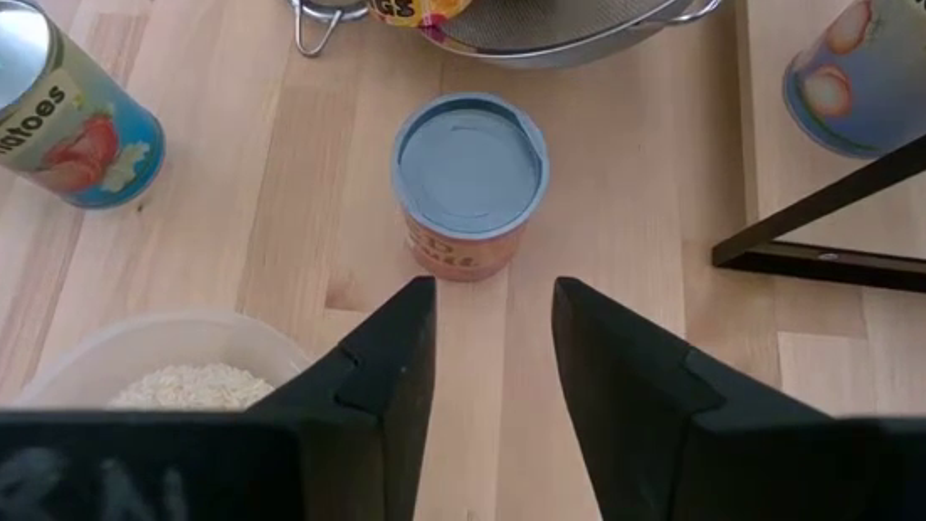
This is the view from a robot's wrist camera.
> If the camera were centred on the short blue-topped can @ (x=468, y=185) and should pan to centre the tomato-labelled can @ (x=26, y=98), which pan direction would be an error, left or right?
right
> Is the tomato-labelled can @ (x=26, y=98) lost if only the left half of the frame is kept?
no
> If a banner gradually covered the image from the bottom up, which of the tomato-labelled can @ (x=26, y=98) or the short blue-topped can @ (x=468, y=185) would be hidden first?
the short blue-topped can
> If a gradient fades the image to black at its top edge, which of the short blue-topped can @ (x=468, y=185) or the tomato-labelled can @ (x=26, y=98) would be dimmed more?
the tomato-labelled can
